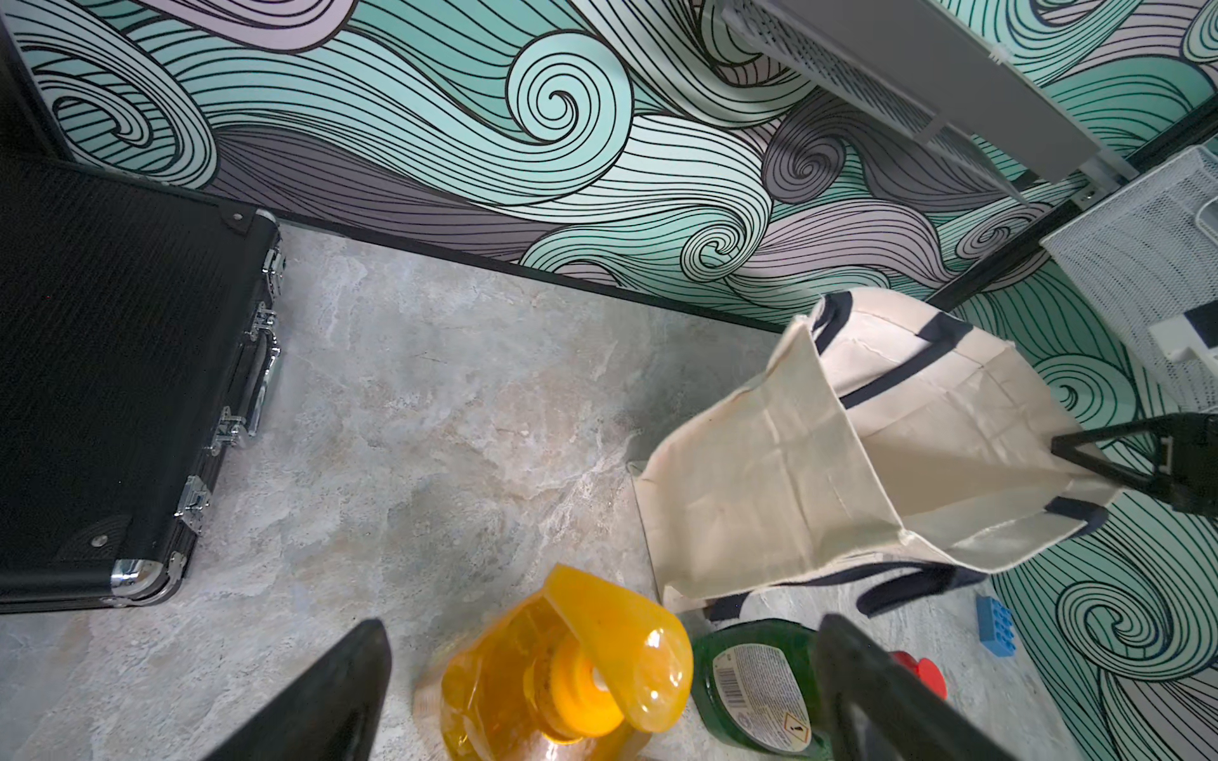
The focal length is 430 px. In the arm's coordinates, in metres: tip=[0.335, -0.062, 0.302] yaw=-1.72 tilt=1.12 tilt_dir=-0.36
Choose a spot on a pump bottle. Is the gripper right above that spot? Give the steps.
Pump bottle: at (560, 673)
Going straight down, the gripper lands at: (496, 666)
Gap right in the picture ≈ 0.016 m
Gap up in the picture ≈ -0.004 m
Picture right, in the arm's axes = (cos(yaw), sin(yaw)) = (cos(-1.72), sin(-1.72)) = (-0.149, -0.989)
Picture up, in the arm's axes = (-sin(yaw), cos(yaw)) = (0.989, -0.149)
Move = gap right × picture right + gap up × picture up = 0.016 × (-0.149, -0.989) + (-0.004) × (0.989, -0.149) = (-0.006, -0.015) m
Target = tip + move = (0.335, -0.062) + (-0.006, -0.015) = (0.329, -0.077) m
Distance to move = √((-0.006)² + (-0.015)²) = 0.016 m
Lined up (within 0.02 m)? 0.016 < 0.02, so yes
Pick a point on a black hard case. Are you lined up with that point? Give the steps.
Black hard case: at (111, 382)
Going straight down, the gripper lands at: (496, 666)
Gap right in the picture ≈ -0.242 m
Gap up in the picture ≈ 0.148 m
Picture right, in the arm's axes = (cos(yaw), sin(yaw)) = (cos(-1.72), sin(-1.72)) = (-0.149, -0.989)
Picture up, in the arm's axes = (-sin(yaw), cos(yaw)) = (0.989, -0.149)
Move = gap right × picture right + gap up × picture up = -0.242 × (-0.149, -0.989) + 0.148 × (0.989, -0.149) = (0.182, 0.217) m
Target = tip + move = (0.335, -0.062) + (0.182, 0.217) = (0.517, 0.155) m
Distance to move = √(0.182² + 0.217²) = 0.283 m
Lined up (within 0.02 m)? 0.283 ≥ 0.02, so no
